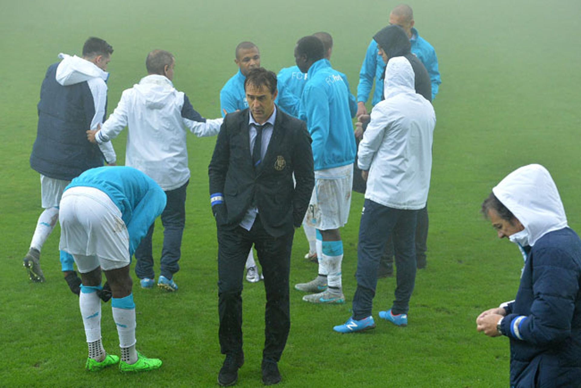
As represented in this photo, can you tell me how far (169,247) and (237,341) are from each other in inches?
156

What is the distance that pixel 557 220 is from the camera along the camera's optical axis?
6.21 meters

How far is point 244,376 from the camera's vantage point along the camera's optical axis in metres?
9.95

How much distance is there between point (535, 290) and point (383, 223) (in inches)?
207

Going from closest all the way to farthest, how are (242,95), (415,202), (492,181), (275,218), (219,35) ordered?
(275,218), (415,202), (242,95), (492,181), (219,35)

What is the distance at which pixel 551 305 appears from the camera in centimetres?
593

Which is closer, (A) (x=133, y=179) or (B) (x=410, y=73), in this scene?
(A) (x=133, y=179)

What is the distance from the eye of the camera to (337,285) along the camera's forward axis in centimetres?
1314

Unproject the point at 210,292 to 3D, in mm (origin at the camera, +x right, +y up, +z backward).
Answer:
(-801, -992, -13789)

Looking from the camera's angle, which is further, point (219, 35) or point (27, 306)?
point (219, 35)

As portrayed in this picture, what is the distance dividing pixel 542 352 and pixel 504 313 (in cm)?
55

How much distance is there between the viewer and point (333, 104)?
499 inches

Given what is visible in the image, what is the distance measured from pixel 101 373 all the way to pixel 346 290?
4.50 m

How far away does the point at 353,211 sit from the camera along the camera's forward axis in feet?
68.8

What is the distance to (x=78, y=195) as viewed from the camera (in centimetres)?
897

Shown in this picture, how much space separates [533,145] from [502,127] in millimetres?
2776

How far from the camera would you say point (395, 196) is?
440 inches

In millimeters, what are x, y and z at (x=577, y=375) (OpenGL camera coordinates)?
(1282, -811, -6160)

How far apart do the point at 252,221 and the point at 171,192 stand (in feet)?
13.4

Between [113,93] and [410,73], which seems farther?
[113,93]

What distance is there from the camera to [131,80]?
36937 millimetres

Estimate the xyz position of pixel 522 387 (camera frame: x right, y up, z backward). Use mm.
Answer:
(1069, -894, -6348)

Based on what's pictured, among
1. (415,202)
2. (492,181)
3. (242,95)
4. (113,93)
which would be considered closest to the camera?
(415,202)
